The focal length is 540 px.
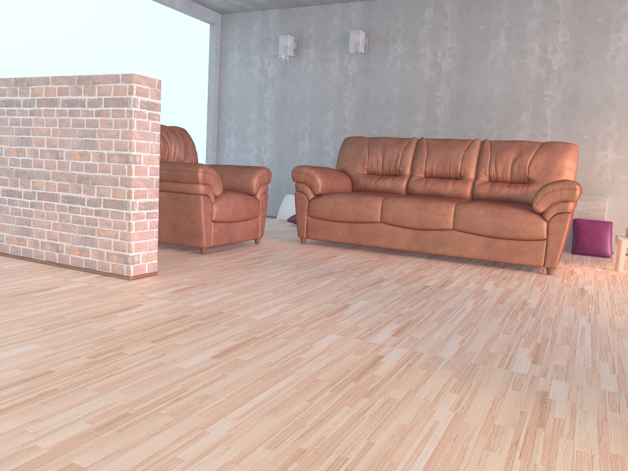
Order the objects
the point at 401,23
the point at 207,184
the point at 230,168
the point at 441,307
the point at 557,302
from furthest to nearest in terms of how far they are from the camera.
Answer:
the point at 401,23 → the point at 230,168 → the point at 207,184 → the point at 557,302 → the point at 441,307

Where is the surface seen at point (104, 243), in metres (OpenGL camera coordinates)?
(-1.12, -0.04, -2.92)

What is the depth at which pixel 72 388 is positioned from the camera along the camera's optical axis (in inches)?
58.9

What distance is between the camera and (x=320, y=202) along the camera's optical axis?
4.42 metres

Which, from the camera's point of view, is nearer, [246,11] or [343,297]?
[343,297]

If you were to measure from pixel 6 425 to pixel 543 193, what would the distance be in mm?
3379

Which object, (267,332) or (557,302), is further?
(557,302)

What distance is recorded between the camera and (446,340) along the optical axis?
2121mm

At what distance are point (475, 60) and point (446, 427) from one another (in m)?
4.83

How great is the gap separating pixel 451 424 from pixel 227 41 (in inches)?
246

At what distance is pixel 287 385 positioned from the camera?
5.25 feet

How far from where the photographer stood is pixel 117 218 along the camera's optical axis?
286 cm

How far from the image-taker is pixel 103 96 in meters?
2.83

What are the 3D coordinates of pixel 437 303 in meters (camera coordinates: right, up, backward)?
(0.62, -0.34, -2.72)

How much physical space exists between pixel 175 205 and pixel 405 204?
1.69 meters

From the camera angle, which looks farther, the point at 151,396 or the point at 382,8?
the point at 382,8

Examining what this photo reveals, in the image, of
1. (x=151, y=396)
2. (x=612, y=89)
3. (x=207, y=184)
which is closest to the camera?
(x=151, y=396)

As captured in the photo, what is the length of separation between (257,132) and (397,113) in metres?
1.79

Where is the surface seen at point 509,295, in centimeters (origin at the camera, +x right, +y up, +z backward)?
(108, -33, -300)

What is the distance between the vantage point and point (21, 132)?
3.15m

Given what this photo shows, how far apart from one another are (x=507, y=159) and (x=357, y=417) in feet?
11.6

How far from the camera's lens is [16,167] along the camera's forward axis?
3189mm

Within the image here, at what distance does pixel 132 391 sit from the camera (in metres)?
1.50
